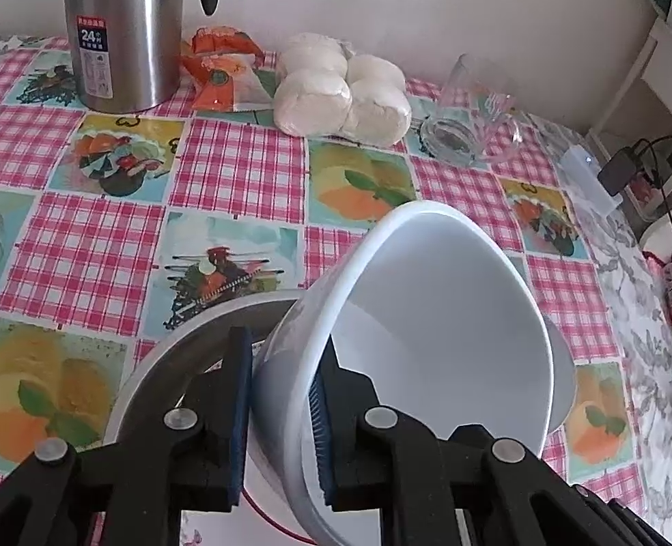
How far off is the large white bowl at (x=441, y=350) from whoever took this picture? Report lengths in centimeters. 16.8 centimeters
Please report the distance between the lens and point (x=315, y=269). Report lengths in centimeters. 35.0 centimeters
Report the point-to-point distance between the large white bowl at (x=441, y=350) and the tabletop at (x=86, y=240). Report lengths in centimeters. 28.6 centimeters
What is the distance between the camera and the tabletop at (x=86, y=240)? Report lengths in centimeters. 30.0 centimeters
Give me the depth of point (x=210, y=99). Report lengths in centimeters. 38.8 centimeters
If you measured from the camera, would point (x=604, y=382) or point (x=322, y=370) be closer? point (x=322, y=370)
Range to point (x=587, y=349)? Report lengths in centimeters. 39.0 centimeters
